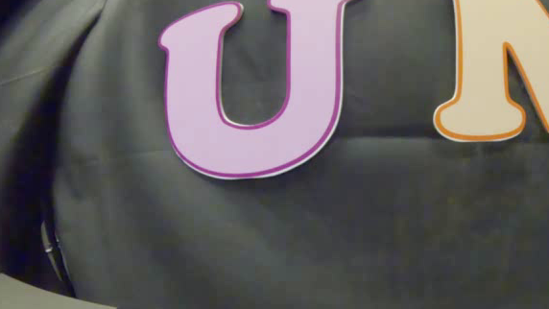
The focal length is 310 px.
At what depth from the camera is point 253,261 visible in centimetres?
34.5

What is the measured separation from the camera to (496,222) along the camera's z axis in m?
0.252

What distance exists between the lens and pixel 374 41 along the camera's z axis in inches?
11.18

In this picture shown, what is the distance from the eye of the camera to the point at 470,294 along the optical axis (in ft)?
0.859

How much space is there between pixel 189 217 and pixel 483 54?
375mm

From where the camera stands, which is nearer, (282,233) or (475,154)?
(475,154)

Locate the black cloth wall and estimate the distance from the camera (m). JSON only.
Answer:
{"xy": [409, 250], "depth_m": 0.285}

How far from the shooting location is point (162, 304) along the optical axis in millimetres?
402

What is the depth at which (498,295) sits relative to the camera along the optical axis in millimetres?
250

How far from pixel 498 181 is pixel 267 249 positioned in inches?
10.34

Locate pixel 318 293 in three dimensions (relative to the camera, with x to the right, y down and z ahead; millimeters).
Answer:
(40, 176, 321)

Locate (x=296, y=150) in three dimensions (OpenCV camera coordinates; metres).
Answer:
(0.021, -0.005, 0.317)

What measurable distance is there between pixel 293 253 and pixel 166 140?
0.217 meters

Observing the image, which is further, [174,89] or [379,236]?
[174,89]

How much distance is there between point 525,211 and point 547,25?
9.61 inches

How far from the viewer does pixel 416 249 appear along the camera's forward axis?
0.283 metres

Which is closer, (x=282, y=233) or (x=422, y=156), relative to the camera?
(x=422, y=156)

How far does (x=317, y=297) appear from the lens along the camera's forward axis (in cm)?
32.1
